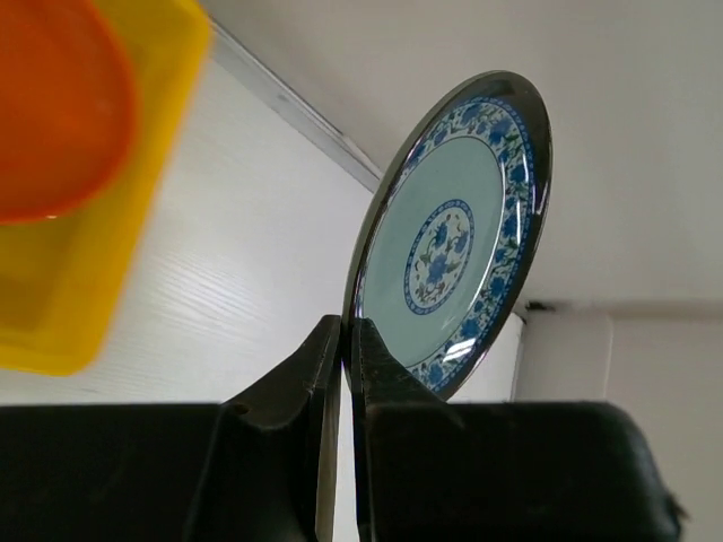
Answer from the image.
Looking at this photo, what's the depth of point 357,52?
1. 0.354 meters
2. 0.084 meters
3. 0.219 meters
4. 0.135 meters
1

Let me know the depth of point 76,339.
1. 0.932 meters
2. 0.239 meters
3. 0.472 meters
2

depth of point 192,20
1. 0.925 meters
2. 0.156 meters
3. 0.282 meters
4. 0.511 meters
3

Point 156,246: more than 0.1 meters from the lens or not?
1. Yes
2. No
1

How far do you reckon point 415,220 is from point 192,20?
1. 0.408 meters
2. 0.736 meters
3. 0.126 meters
4. 0.226 meters
4

Note to self: check how much farther point 501,260 is from the camera than point 415,220.
1. 0.057 meters
2. 0.036 meters
1

What's the range from the camera to point 528,199?
1. 0.340 meters
2. 0.210 meters
2

